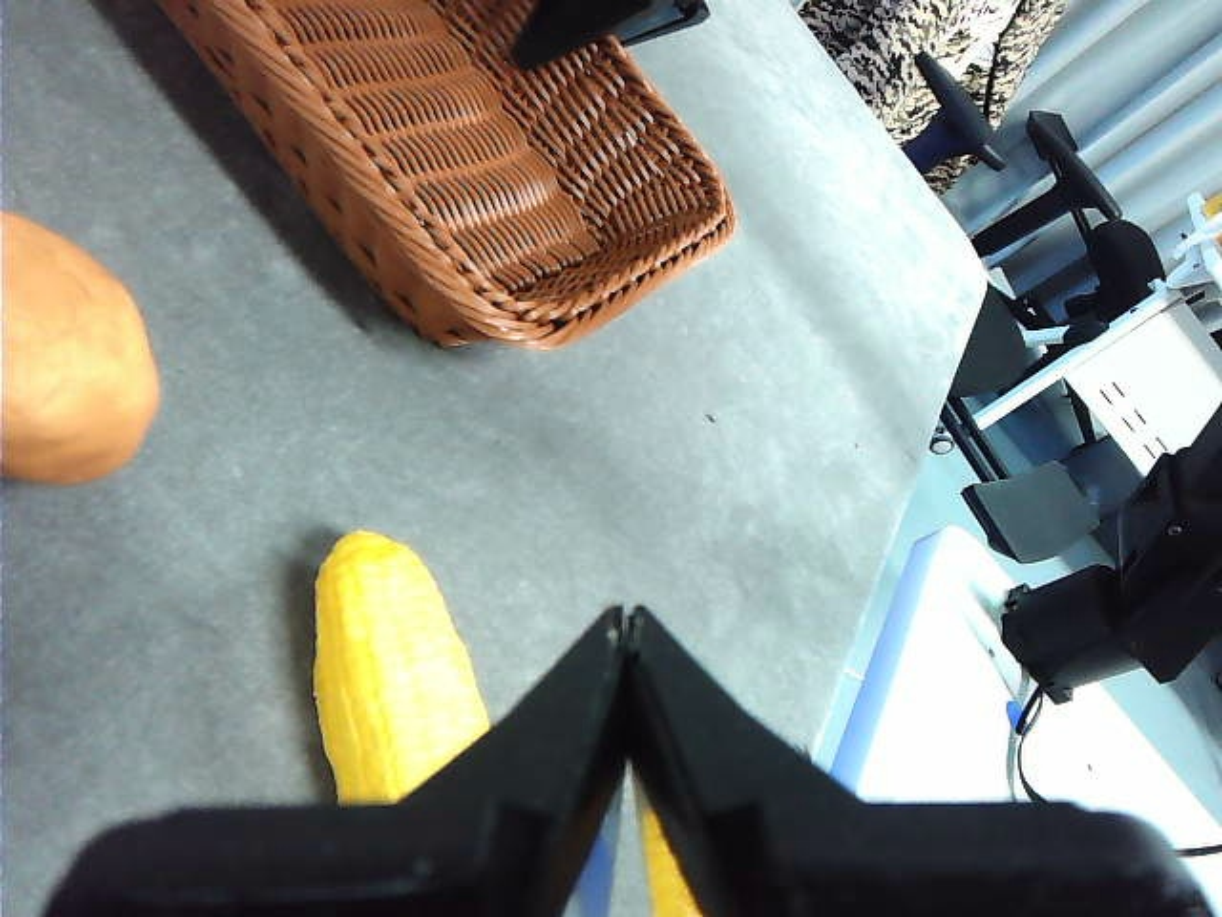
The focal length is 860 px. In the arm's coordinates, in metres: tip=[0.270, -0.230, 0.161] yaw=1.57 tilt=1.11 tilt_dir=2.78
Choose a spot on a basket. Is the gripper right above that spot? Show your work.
Basket: at (510, 201)
Where the gripper would land: (304, 834)
Error right in the image ≈ 0.029 m
Error up in the image ≈ 0.263 m
Image right, in the arm's axes = (cos(yaw), sin(yaw)) = (cos(1.57), sin(1.57)) = (0.001, 1.000)
Image up, in the arm's axes = (-sin(yaw), cos(yaw)) = (-1.000, 0.001)
Move = error right × image right + error up × image up = 0.029 × (0.001, 1.000) + 0.263 × (-1.000, 0.001) = (-0.263, 0.029) m
Target = tip + move = (0.270, -0.230) + (-0.263, 0.029) = (0.007, -0.201) m
Distance to move = √((-0.263)² + 0.029²) = 0.265 m
Lined up (within 0.02 m)? 0.265 ≥ 0.02, so no
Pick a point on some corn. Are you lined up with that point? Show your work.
Corn: at (396, 692)
Where the gripper would land: (304, 834)
Error right in the image ≈ 0.006 m
Error up in the image ≈ 0.029 m
Image right, in the arm's axes = (cos(yaw), sin(yaw)) = (cos(1.57), sin(1.57)) = (0.001, 1.000)
Image up, in the arm's axes = (-sin(yaw), cos(yaw)) = (-1.000, 0.001)
Move = error right × image right + error up × image up = 0.006 × (0.001, 1.000) + 0.029 × (-1.000, 0.001) = (-0.029, 0.006) m
Target = tip + move = (0.270, -0.230) + (-0.029, 0.006) = (0.241, -0.224) m
Distance to move = √((-0.029)² + 0.006²) = 0.030 m
Lined up (within 0.02 m)? 0.030 ≥ 0.02, so no
